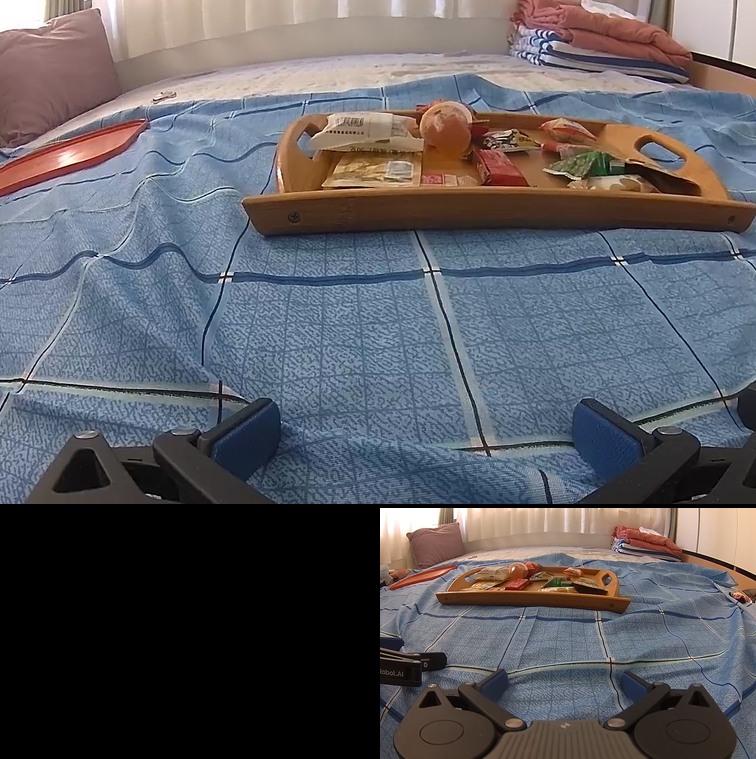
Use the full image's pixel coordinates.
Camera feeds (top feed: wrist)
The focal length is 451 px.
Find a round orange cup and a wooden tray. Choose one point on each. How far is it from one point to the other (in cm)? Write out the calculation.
Round orange cup: at (446, 125), depth ≈ 36.7 cm
Wooden tray: at (491, 209), depth ≈ 26.9 cm
Gap in the image plane ≈ 9.7 cm
Depth gap = 36.7 - 26.9 = 9.8 cm
Straight-line distance = √(gap in the image plane² + depth gap²) = √(9.7² + 9.8²) = 13.8 cm
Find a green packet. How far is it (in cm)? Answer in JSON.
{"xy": [582, 163], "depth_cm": 32.1}
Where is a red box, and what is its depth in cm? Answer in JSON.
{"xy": [501, 168], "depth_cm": 30.9}
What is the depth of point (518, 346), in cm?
18.4
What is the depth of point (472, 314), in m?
0.201
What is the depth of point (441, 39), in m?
1.471
